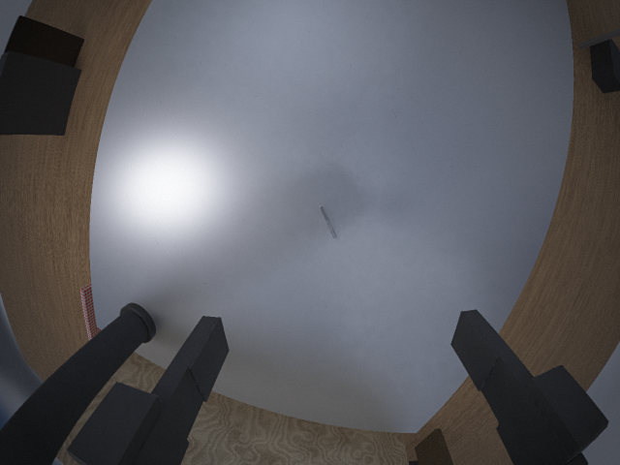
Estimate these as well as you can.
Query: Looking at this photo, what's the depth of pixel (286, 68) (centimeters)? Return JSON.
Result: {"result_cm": 30.1}
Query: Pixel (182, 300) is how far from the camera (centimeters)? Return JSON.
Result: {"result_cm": 39.8}
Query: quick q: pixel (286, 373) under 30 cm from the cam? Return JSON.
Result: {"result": false}
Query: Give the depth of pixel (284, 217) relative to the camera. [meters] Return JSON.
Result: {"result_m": 0.352}
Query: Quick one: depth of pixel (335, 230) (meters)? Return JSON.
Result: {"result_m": 0.351}
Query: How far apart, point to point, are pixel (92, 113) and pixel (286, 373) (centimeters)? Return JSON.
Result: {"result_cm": 178.7}
